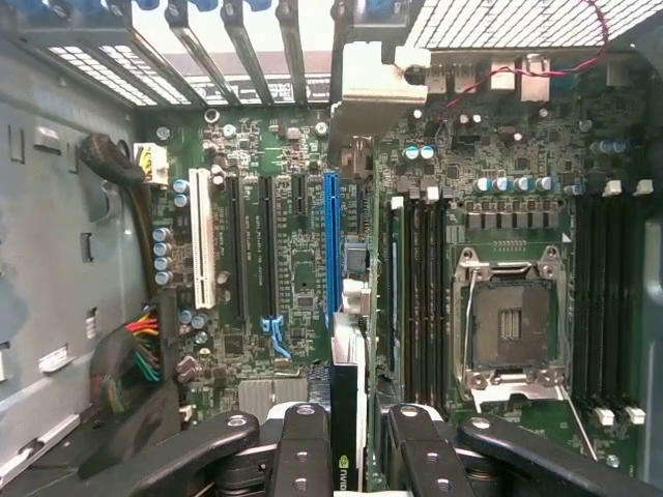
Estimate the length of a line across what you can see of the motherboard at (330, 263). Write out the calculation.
Physical size ≈ 31.7 cm
Edge pixels: (154, 259), (638, 272)
Size in the image = sqrt((638 - 154)^2 + (272 - 259)^2) = 484 px
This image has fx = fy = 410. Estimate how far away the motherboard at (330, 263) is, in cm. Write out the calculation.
Depth = focal length * physical size / size in the image = 410 * 31.7 / 484 = 26.9 cm
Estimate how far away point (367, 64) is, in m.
0.115
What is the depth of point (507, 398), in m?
0.262
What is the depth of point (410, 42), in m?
0.213
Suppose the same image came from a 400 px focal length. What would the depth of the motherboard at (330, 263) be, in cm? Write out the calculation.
Depth = focal length * physical size / size in the image = 400 * 31.7 / 484 = 26.2 cm
